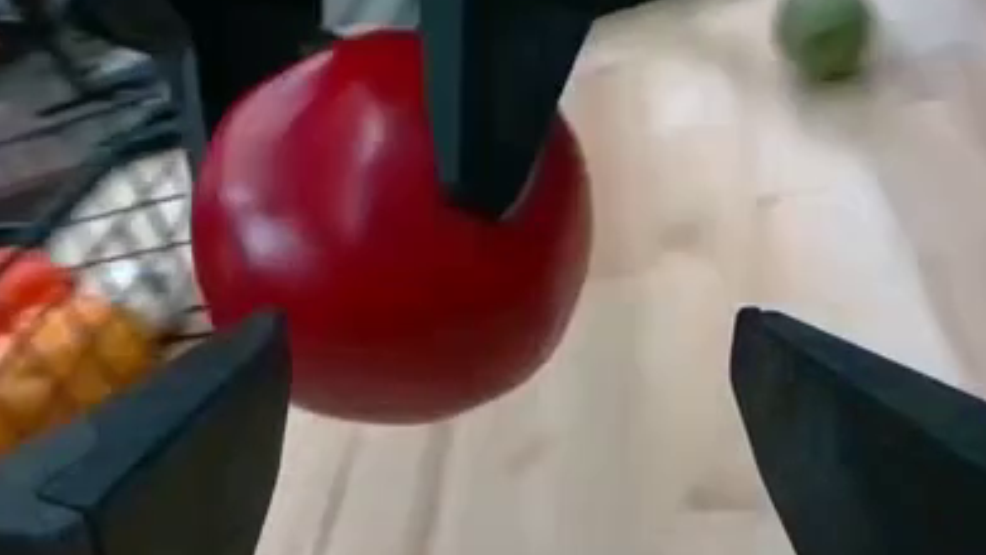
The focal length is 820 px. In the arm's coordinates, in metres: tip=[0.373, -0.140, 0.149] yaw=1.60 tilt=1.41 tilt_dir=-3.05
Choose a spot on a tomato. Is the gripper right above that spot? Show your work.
Tomato: pixel (387, 225)
Where the gripper would land: below the picture
Gap right in the picture: about -0.014 m
Gap up in the picture: about 0.013 m
Picture right, in the arm's axes = (cos(yaw), sin(yaw)) = (cos(1.60), sin(1.60)) = (-0.029, 1.000)
Picture up, in the arm's axes = (-sin(yaw), cos(yaw)) = (-1.000, -0.029)
Move = gap right * picture right + gap up * picture up = -0.014 * (-0.029, 1.000) + 0.013 * (-1.000, -0.029) = (-0.013, -0.014) m
Target = tip + move = (0.373, -0.140) + (-0.013, -0.014) = (0.360, -0.154) m
Distance to move = sqrt((-0.013)^2 + (-0.014)^2) = 0.019 m
Lined up (within 0.02 m)? 0.019 < 0.02, so yes
